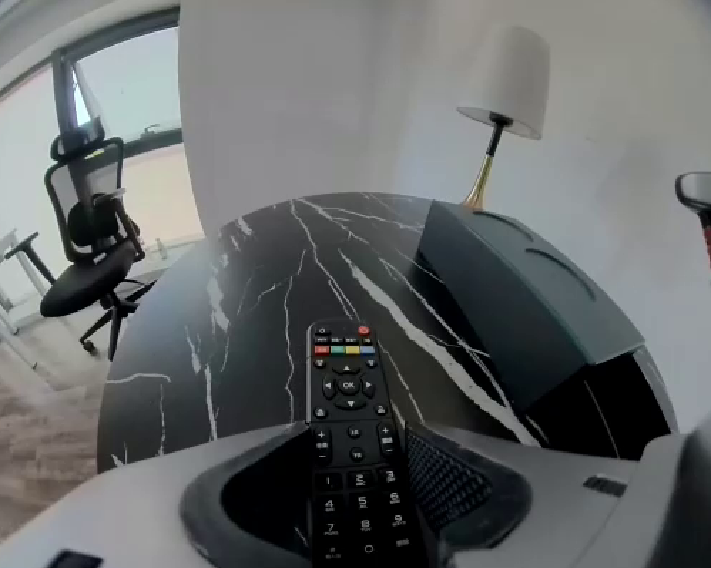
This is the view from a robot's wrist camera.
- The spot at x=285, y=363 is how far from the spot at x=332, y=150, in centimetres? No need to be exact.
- Roughly 148 centimetres.
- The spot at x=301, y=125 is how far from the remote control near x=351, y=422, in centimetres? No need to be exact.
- Roughly 150 centimetres.
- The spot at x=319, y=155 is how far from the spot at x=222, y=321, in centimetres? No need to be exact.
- Roughly 141 centimetres.
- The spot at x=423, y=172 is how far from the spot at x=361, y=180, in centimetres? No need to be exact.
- Roughly 63 centimetres.
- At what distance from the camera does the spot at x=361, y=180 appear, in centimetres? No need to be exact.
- Roughly 142 centimetres.
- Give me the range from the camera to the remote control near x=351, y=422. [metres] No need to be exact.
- Roughly 0.09 metres.
